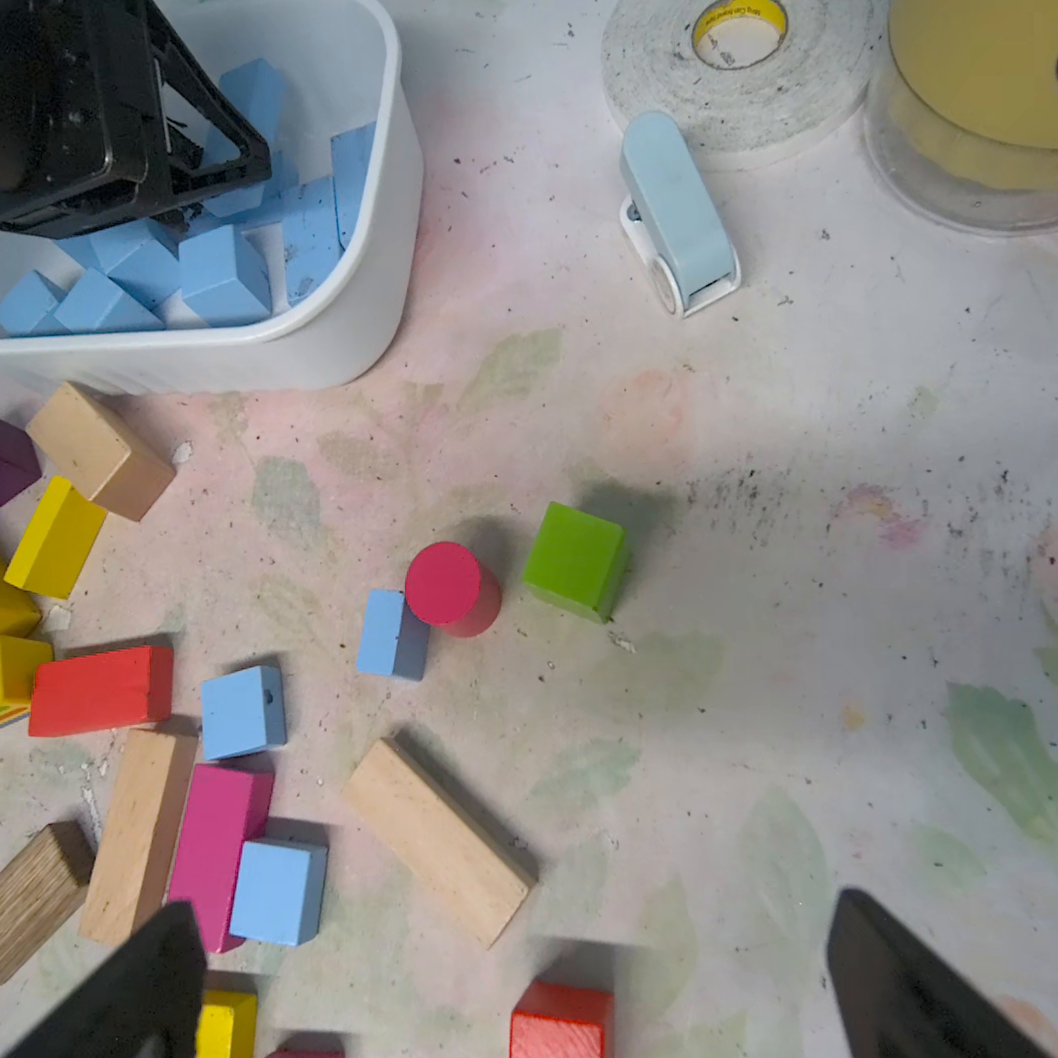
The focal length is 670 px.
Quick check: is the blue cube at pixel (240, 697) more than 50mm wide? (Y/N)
N
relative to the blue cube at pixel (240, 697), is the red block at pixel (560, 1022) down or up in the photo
down
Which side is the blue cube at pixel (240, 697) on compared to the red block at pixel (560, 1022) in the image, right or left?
left
